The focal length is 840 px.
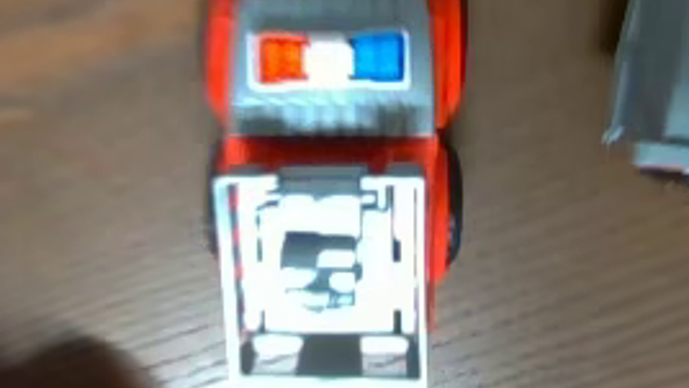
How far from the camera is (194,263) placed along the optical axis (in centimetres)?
24.0

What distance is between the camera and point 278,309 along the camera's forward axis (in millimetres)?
164

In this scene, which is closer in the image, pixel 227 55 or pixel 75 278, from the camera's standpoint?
pixel 227 55

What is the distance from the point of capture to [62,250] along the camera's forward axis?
0.787ft

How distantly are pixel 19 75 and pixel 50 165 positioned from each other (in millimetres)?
27

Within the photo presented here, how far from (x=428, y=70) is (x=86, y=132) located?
11.4 centimetres

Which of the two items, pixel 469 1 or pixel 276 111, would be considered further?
pixel 469 1

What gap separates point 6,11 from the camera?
8.99 inches

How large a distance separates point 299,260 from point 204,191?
8.6 centimetres

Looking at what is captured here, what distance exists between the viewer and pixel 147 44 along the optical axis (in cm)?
22.9

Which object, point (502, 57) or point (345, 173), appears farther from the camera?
point (502, 57)

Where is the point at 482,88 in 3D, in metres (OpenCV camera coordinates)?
(0.036, -0.028, 0.230)

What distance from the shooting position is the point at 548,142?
232 mm

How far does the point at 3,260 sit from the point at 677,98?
7.29 inches

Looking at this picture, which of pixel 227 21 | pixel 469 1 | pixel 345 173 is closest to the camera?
pixel 345 173

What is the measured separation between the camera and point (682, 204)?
234mm

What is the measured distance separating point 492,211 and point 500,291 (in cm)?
2.3

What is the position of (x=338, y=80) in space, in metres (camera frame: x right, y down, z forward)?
(-0.002, -0.022, 0.161)

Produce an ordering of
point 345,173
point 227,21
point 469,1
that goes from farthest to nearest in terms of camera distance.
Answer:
point 469,1, point 227,21, point 345,173

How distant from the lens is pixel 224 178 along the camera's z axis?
15.6cm

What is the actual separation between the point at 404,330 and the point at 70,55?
12.8 cm

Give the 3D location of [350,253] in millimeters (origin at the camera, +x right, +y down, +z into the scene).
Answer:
(1, 11, 159)

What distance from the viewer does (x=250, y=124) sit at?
0.547ft
